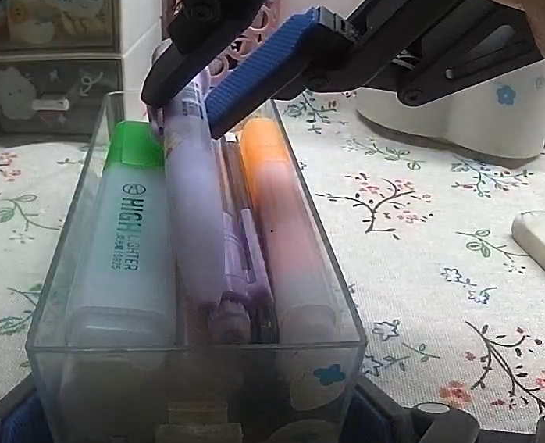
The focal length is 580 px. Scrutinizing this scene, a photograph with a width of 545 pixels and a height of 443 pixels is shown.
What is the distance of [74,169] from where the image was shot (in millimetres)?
266

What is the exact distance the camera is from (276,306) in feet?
0.417

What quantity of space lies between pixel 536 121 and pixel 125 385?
273mm

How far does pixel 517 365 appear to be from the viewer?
0.588 ft

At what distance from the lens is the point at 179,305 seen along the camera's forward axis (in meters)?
0.122

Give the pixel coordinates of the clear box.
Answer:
(194, 355)

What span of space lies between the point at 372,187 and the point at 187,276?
169mm

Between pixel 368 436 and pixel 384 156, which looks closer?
pixel 368 436

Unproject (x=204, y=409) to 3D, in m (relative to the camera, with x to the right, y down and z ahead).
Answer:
(-0.014, 0.040, 0.120)

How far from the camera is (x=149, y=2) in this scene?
317mm

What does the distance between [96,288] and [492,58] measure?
0.382ft

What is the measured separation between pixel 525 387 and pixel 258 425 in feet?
0.319

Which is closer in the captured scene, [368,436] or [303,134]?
[368,436]

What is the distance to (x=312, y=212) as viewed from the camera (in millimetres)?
169

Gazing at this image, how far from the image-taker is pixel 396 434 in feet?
0.327

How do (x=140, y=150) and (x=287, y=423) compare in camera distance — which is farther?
(x=140, y=150)

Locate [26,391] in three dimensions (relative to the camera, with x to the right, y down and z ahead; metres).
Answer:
(-0.053, 0.037, 0.116)

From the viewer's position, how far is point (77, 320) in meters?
0.116
